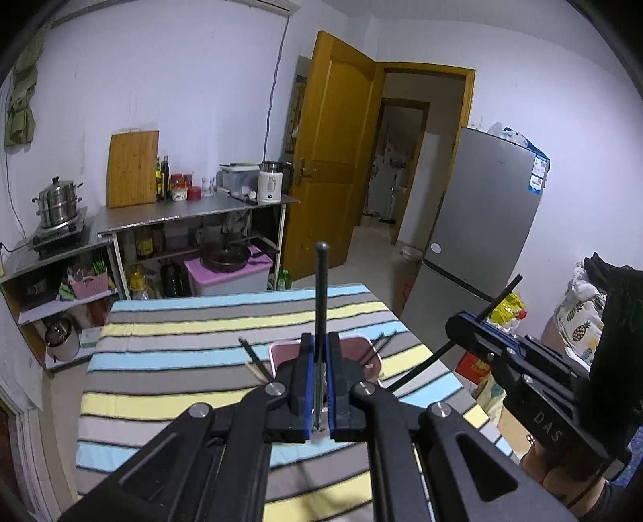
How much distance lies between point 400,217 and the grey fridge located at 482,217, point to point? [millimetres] Roughly 2219 millimetres in a straight line.
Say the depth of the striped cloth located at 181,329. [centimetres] Its depth is about 47.7 centimetres.
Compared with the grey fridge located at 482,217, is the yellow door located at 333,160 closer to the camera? No.
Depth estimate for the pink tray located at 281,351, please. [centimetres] 32.6 centimetres or so.
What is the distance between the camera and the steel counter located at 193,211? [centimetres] Roughly 111.5 centimetres.
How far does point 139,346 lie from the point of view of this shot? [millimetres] That's 395 millimetres.
